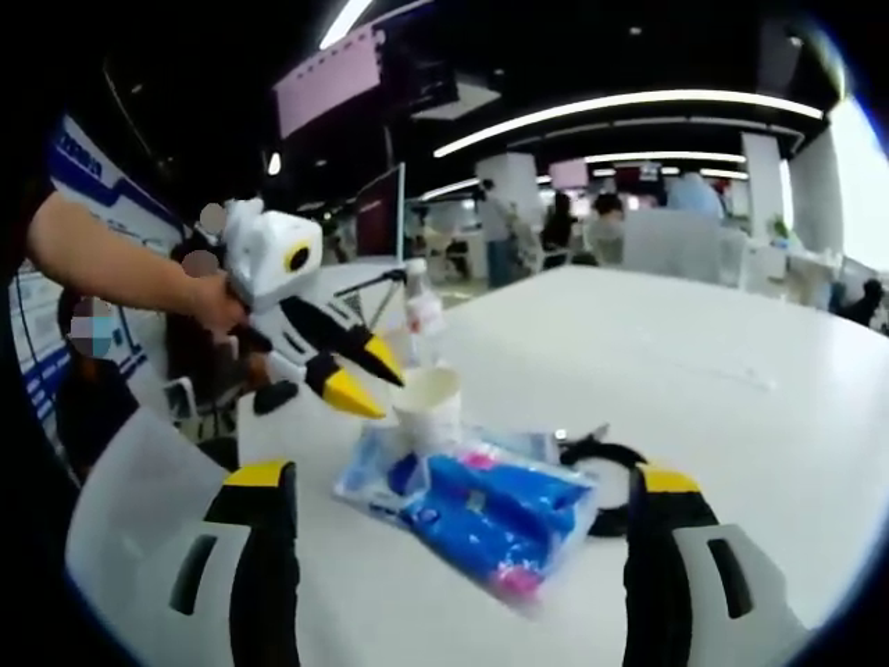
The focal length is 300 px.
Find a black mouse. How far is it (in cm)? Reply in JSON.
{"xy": [275, 395], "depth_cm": 43.8}
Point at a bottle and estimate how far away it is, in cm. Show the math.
Pixel: (424, 306)
Endpoints: (407, 312), (443, 312)
Apparent size = 443 - 407 = 36 px
Real size ≈ 5.8 cm
Distance from the camera = focal length · real size / apparent size = 300 · 5.8 / 36 = 48.3 cm
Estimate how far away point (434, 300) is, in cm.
46.3
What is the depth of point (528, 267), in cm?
303.9
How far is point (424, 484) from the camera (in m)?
0.225
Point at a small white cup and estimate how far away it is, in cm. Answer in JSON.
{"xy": [424, 434], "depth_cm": 24.9}
